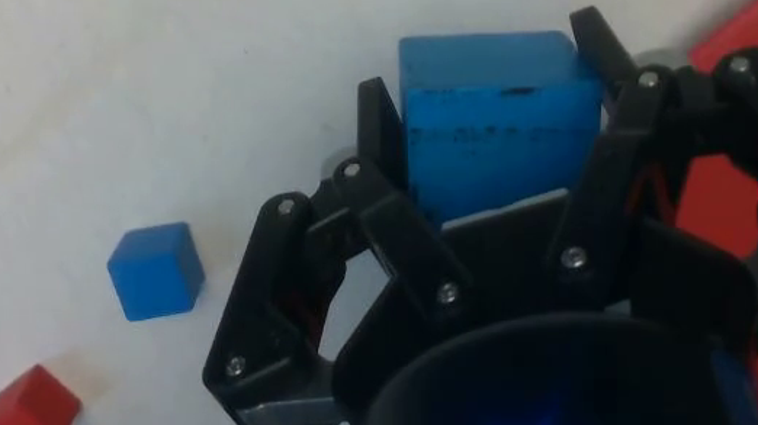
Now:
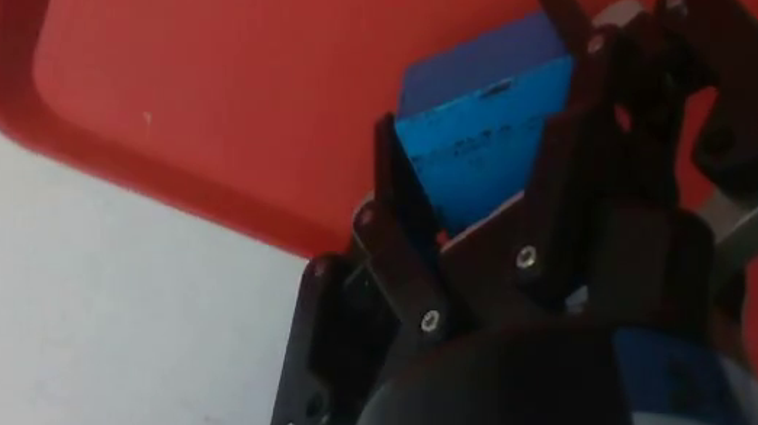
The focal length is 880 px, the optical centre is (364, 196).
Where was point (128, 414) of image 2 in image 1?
out of view
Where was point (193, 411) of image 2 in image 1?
out of view
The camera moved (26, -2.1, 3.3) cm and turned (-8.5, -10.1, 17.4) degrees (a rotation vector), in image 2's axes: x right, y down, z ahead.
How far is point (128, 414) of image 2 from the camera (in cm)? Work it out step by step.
In image 1: out of view, so can't triangulate
Depth by eye ≈ 42.4 cm
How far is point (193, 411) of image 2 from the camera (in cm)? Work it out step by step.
In image 1: out of view, so can't triangulate
Depth by eye ≈ 42.2 cm
